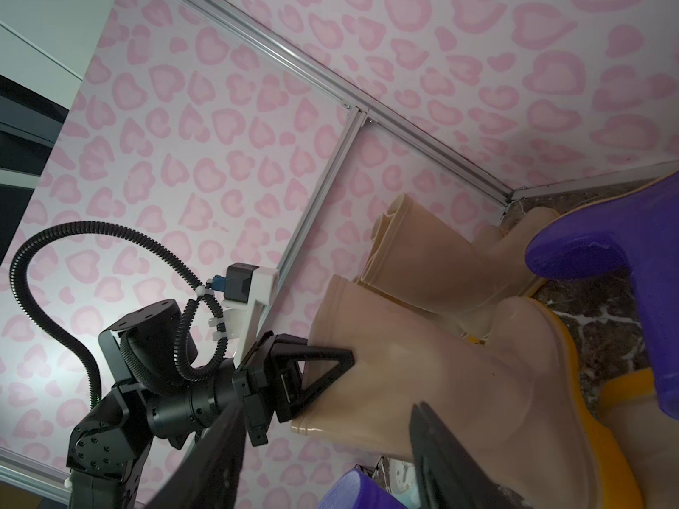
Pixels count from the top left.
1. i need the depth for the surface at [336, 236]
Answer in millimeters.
Roughly 684 mm from the viewpoint.
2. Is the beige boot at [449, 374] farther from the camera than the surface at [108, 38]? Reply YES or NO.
NO
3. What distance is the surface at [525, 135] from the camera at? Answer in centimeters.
51.2 cm.
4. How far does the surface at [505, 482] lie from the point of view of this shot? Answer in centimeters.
27.2 cm or so.
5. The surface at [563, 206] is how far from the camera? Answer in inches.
It's 20.4 in away.
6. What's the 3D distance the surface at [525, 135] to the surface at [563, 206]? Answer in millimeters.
I get 133 mm.
